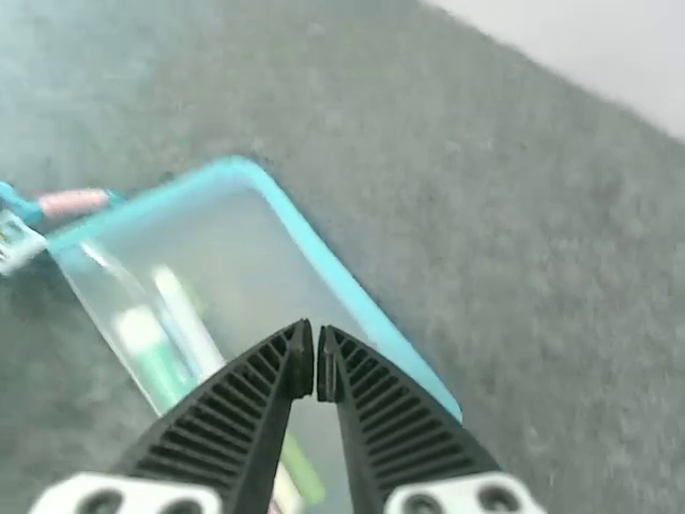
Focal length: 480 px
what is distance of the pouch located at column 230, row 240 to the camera 28.9 centimeters
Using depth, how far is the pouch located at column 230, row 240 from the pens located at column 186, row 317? 5.3 centimeters
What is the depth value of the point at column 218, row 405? 9.9 centimeters
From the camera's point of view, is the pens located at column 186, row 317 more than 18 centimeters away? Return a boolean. True
